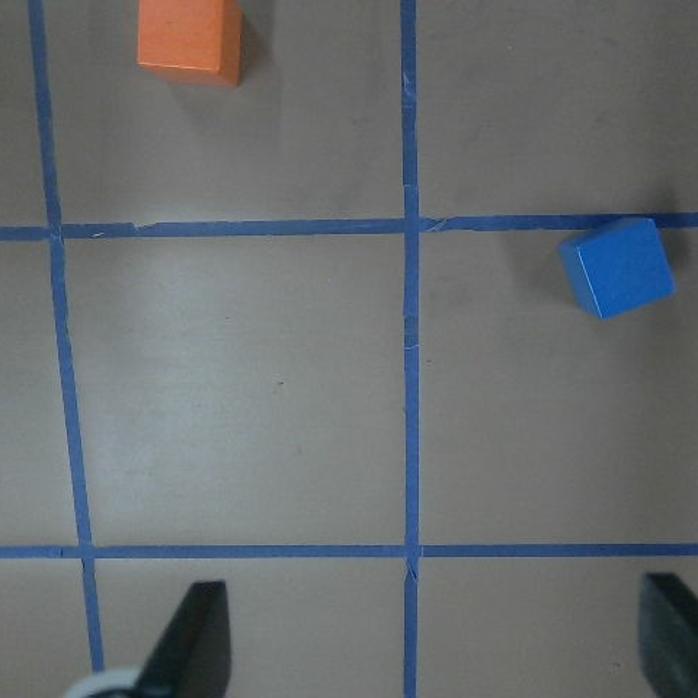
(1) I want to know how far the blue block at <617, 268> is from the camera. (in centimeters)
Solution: 40.6 centimeters
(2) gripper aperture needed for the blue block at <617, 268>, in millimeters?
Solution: 57 millimeters
